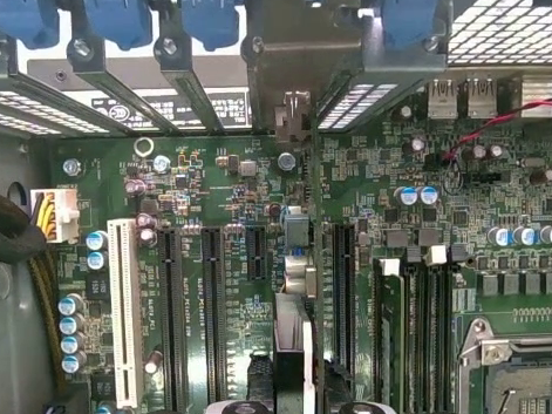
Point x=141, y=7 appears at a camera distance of 3.8 in.
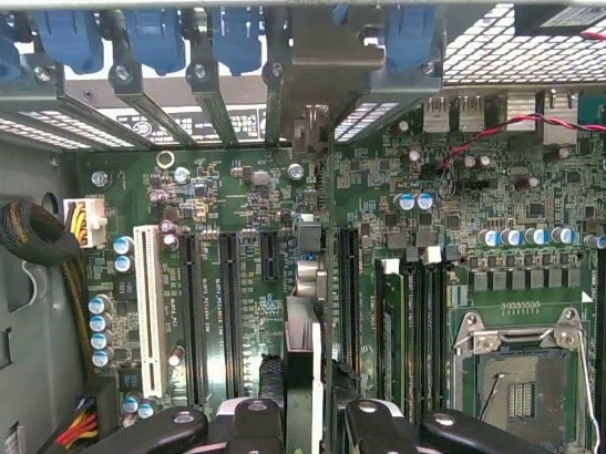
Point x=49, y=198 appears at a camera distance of 8.0 in.
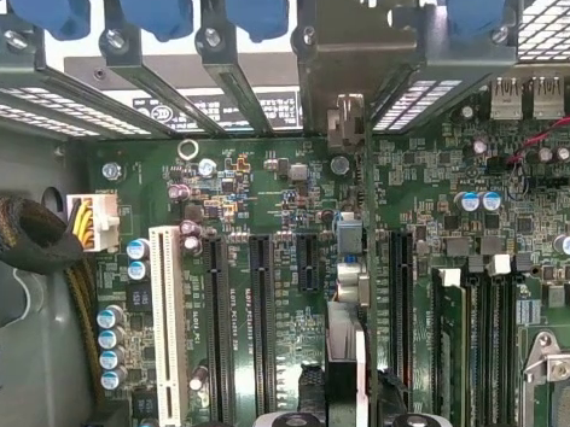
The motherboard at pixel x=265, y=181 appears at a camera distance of 8.4 in.
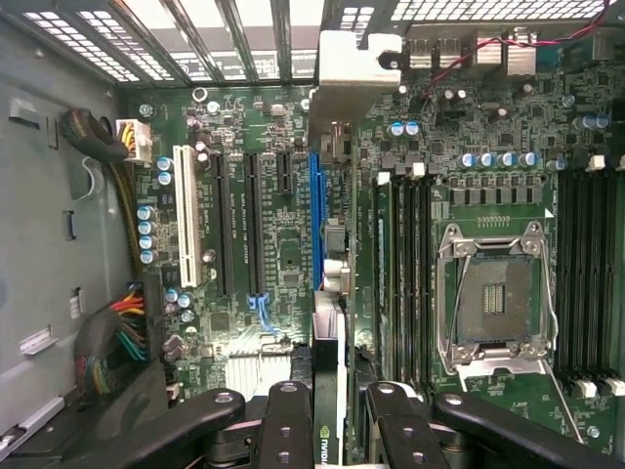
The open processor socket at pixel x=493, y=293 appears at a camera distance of 10.1 in.
